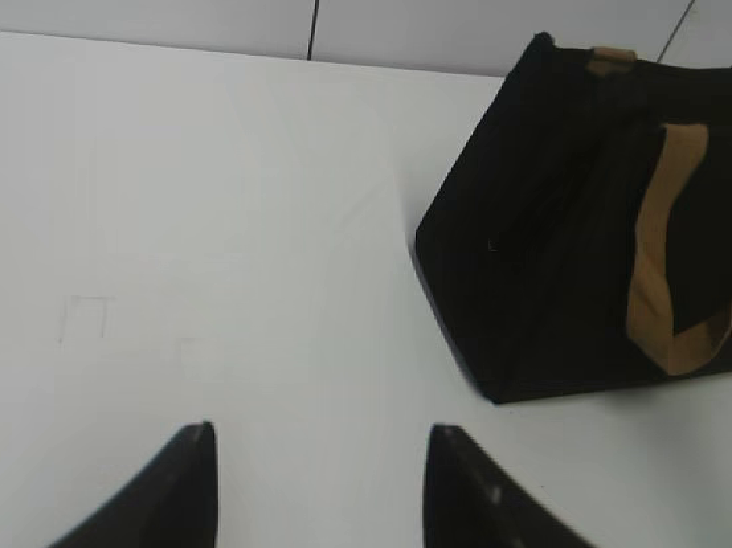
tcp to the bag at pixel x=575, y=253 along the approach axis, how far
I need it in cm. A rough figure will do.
24 cm.
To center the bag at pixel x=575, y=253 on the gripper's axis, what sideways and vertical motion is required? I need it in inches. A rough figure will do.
Right by 5 in, then down by 1 in.
